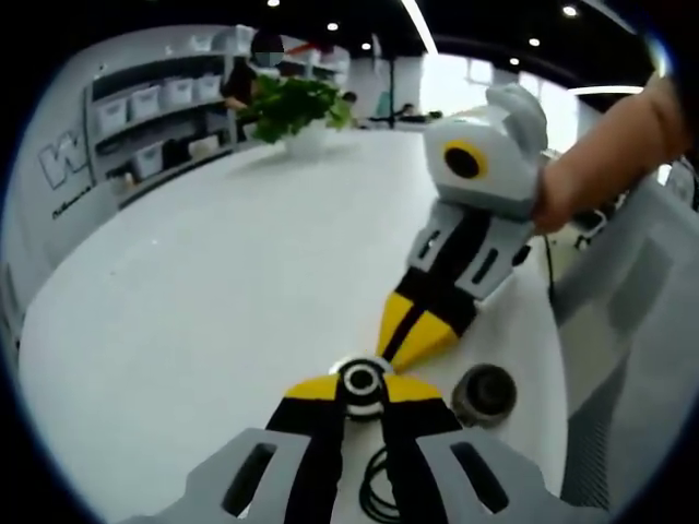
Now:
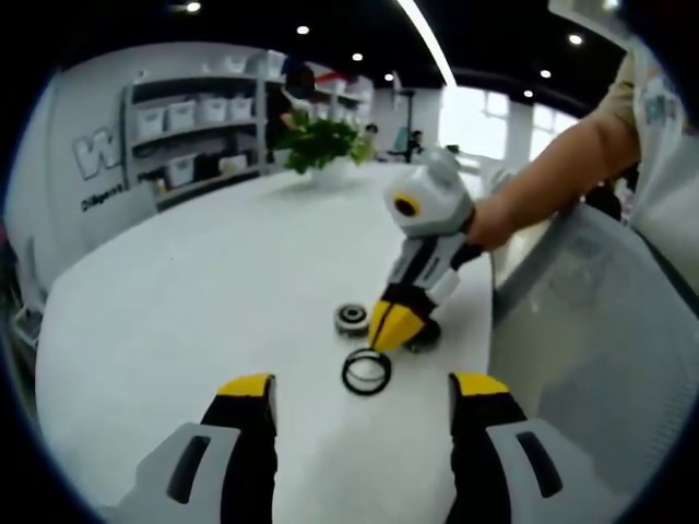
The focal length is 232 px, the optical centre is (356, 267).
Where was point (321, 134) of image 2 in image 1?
[293, 94]
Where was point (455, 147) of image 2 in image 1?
[439, 114]
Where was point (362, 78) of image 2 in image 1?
[337, 48]
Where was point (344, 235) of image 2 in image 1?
[329, 214]
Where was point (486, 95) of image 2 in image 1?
[469, 62]
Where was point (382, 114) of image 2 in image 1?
[361, 82]
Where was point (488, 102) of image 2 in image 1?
[471, 69]
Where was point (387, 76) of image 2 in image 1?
[364, 46]
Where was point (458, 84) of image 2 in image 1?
[439, 52]
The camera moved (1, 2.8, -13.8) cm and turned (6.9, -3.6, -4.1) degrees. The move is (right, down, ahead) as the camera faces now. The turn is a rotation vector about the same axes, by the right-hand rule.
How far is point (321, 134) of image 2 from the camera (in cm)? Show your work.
Same point in image 1: (293, 94)
Lens distortion: too large to triangulate
Depth by eye: about 71.4 cm
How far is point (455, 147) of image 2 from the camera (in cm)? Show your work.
Same point in image 1: (439, 114)
Lens distortion: too large to triangulate
Depth by eye: about 349.1 cm
